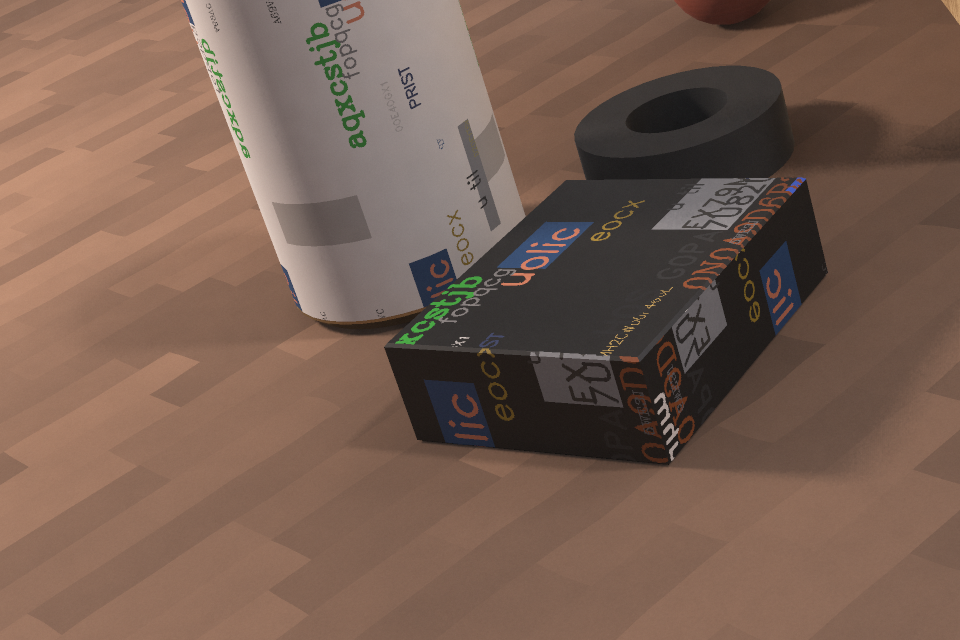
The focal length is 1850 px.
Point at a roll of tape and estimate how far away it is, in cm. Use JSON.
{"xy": [697, 150], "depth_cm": 53.4}
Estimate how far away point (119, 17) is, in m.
0.96
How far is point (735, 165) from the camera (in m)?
0.54
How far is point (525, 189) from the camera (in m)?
0.59
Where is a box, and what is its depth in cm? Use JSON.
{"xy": [611, 317], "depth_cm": 43.1}
